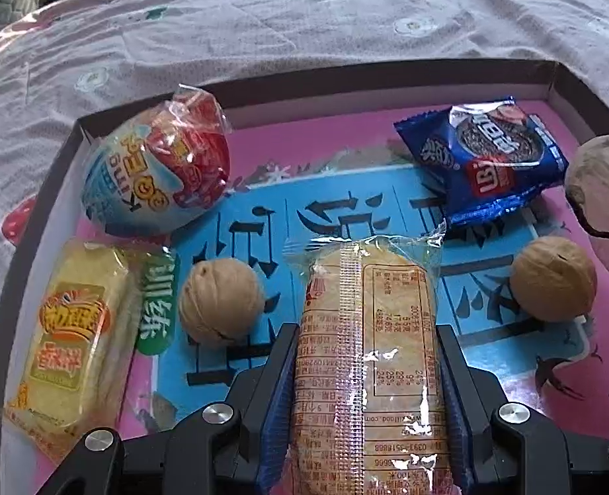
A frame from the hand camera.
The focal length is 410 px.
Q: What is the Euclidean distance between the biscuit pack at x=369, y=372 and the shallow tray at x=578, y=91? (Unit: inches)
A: 8.3
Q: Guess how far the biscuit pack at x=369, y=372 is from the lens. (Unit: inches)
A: 3.8
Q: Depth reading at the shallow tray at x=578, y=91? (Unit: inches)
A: 7.4
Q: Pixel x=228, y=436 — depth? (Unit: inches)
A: 3.1
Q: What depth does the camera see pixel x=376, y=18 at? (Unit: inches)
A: 11.7
